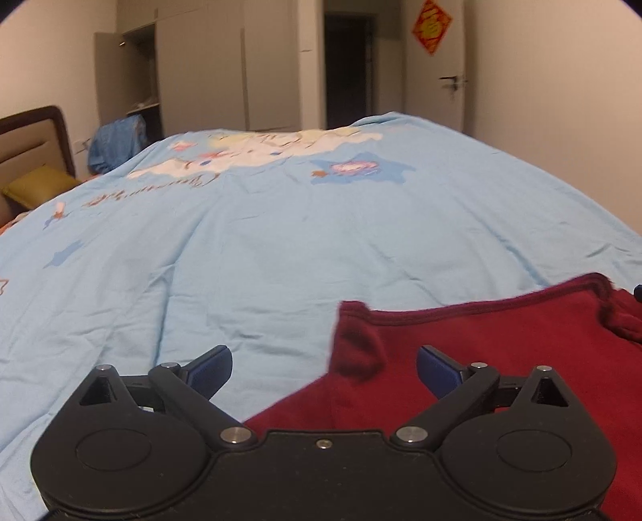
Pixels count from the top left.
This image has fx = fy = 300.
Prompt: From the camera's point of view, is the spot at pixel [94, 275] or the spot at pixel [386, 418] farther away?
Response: spot at pixel [94, 275]

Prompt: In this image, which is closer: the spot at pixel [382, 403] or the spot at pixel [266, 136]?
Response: spot at pixel [382, 403]

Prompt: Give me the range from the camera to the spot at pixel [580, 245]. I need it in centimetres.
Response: 37.9

